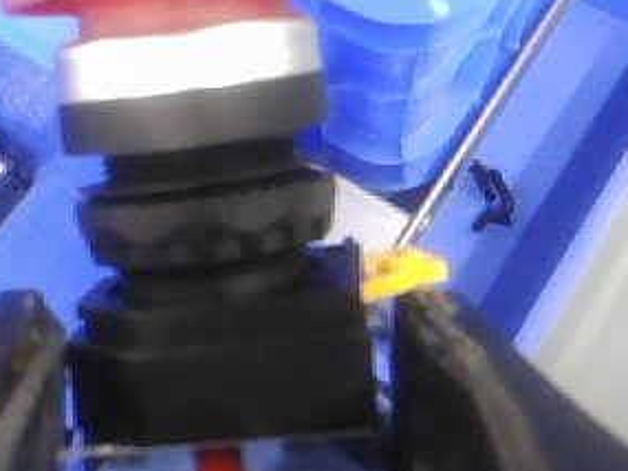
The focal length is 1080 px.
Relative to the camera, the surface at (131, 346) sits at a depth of 0.107 meters.
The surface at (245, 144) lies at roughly 0.108 meters from the camera.
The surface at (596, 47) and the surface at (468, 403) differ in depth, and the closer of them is the surface at (468, 403).
